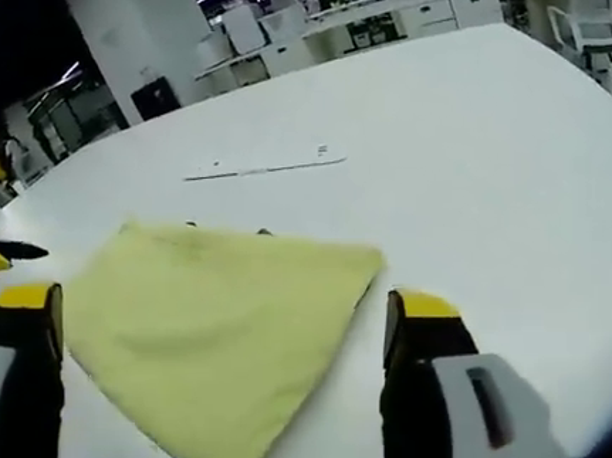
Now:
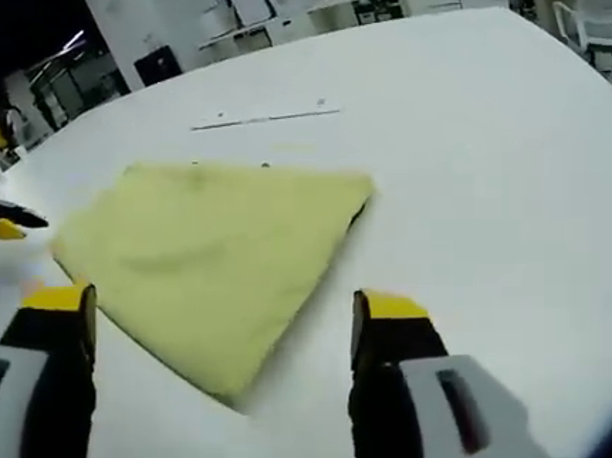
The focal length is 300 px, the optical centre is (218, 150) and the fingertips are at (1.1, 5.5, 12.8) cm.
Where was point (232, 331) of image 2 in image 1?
[231, 424]
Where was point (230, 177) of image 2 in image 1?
[228, 246]
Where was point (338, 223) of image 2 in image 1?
[342, 309]
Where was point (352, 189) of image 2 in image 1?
[358, 268]
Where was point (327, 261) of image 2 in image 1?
[329, 355]
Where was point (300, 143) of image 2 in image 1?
[301, 203]
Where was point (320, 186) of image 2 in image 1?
[323, 262]
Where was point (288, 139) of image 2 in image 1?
[289, 195]
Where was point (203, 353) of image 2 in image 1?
[203, 446]
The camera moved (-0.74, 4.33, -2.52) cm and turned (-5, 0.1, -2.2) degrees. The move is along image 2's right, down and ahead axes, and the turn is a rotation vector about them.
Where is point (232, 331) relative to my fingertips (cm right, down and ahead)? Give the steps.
Same point in image 1: (231, 424)
Lens distortion: too large to triangulate
Depth by eye ≈ 16.9 cm
Right of the camera ≈ 0.9 cm
Down from the camera ≈ 11.8 cm
From the fingertips = (right, down, depth) - fingertips = (0.9, 11.8, 16.9) - (1.1, 5.5, 12.8) = (-0.2, 6.3, 4.1) cm
Is that point where the fingertips would close? no
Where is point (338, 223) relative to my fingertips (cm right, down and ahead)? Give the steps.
Same point in image 1: (342, 309)
Lens distortion: too large to triangulate
Depth by eye ≈ 20.2 cm
Right of the camera ≈ 8.8 cm
Down from the camera ≈ 5.4 cm
From the fingertips = (right, down, depth) - fingertips = (8.8, 5.4, 20.2) - (1.1, 5.5, 12.8) = (7.7, -0.1, 7.4) cm
Is that point where the fingertips would close? no
